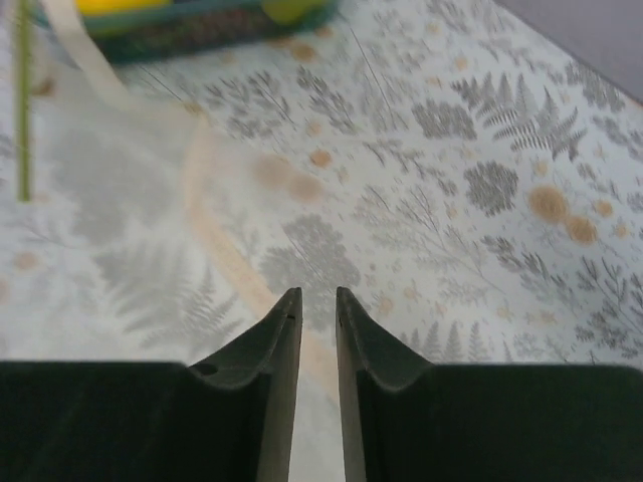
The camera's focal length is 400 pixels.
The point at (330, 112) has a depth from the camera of 43.4 centimeters.
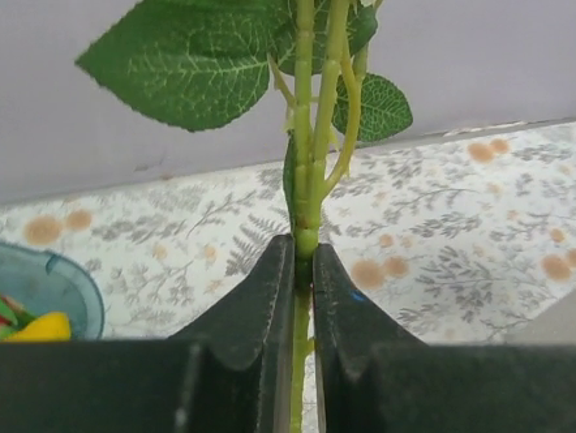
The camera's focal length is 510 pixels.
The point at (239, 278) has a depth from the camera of 60.5 centimeters.
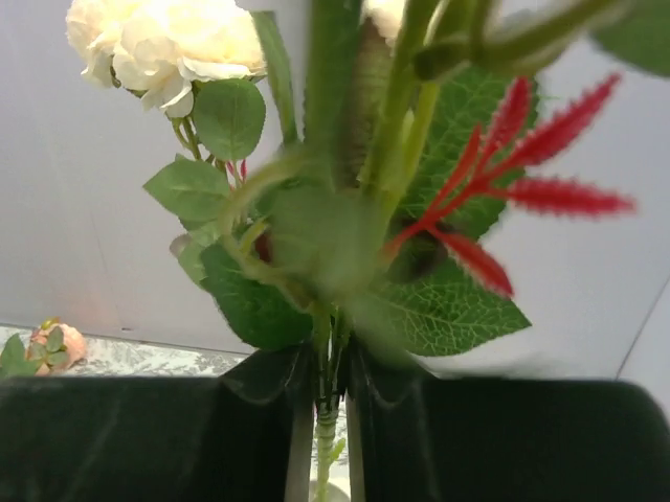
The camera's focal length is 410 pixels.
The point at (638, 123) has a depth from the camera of 43.2 centimeters.
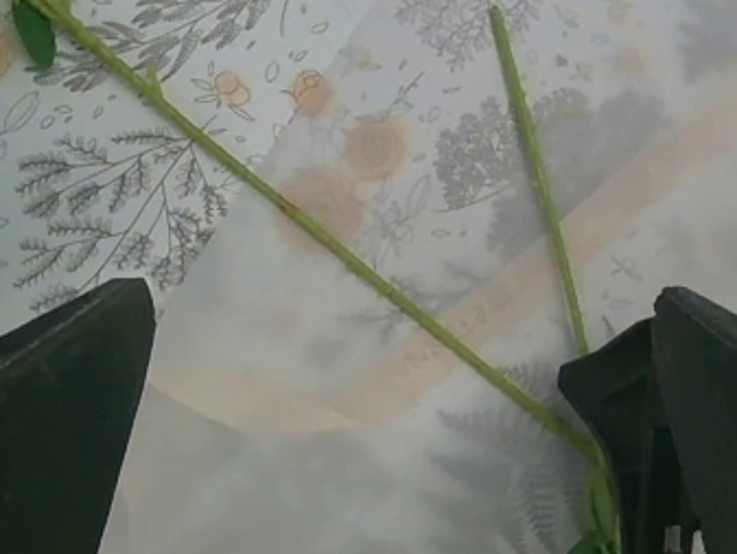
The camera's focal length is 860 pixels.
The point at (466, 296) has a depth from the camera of 41.1 centimeters.
